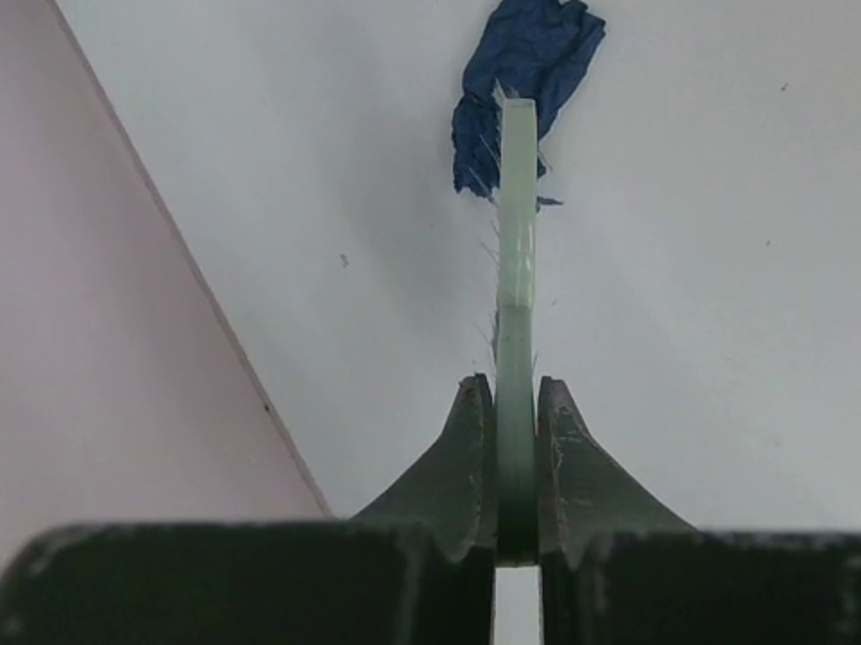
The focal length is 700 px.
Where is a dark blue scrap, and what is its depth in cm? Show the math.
Position in the image: (537, 45)
Opposite edges: (455, 183), (563, 1)
Size in pixels = √((563 − 455)² + (183 − 1)²) = 212 px
Real size ≈ 10.6 cm
Depth = focal length × real size ÷ size in pixels = 700 × 10.6 ÷ 212 = 35.0 cm
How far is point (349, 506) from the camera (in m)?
0.459
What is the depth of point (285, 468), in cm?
51.6
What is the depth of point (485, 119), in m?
0.363
